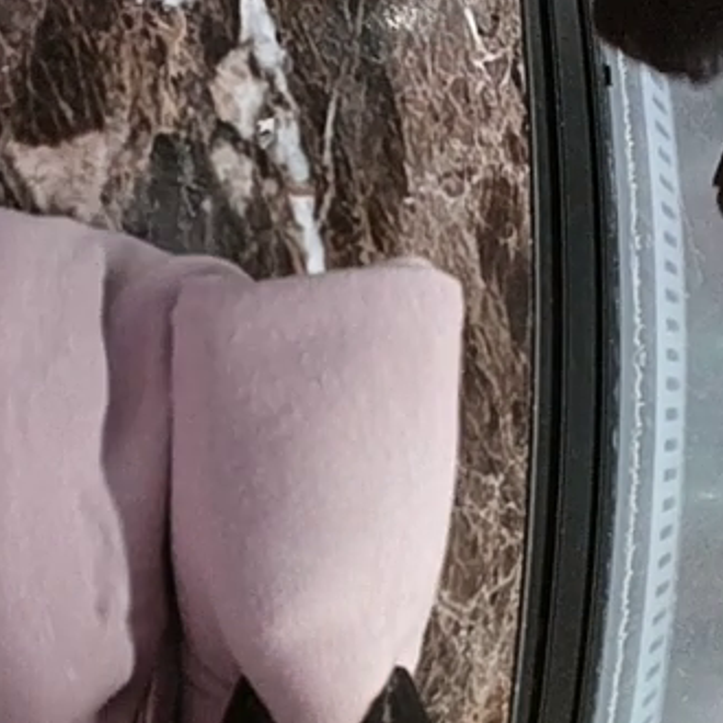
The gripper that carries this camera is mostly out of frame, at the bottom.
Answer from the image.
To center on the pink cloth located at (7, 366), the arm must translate left.
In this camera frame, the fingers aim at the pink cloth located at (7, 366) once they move up.
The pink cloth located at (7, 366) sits 3 inches from the camera.
